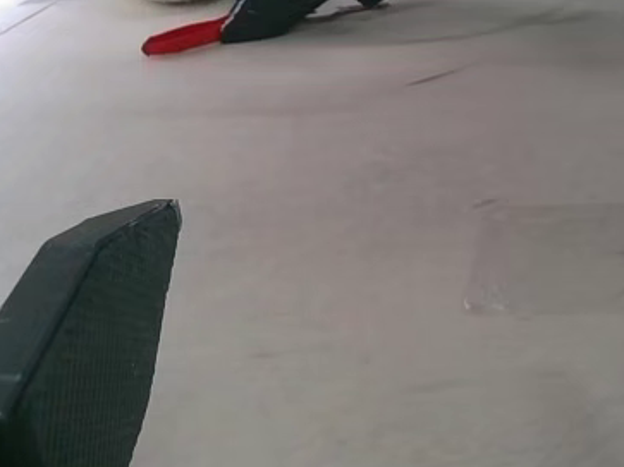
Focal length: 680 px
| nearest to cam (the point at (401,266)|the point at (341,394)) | The point at (341,394). |
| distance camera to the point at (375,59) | 30.3 centimetres. |
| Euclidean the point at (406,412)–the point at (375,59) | 20.0 centimetres. |
